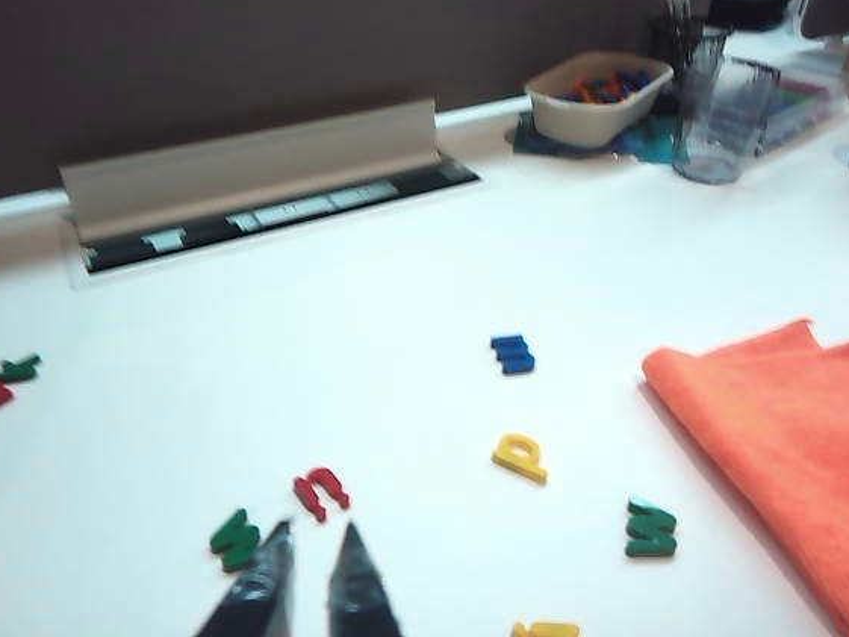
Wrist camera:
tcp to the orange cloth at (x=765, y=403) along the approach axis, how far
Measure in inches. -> 9.9
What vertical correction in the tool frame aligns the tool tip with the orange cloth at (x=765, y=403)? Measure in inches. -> 7.0 down
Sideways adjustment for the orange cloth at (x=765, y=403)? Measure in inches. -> 9.0 to the right
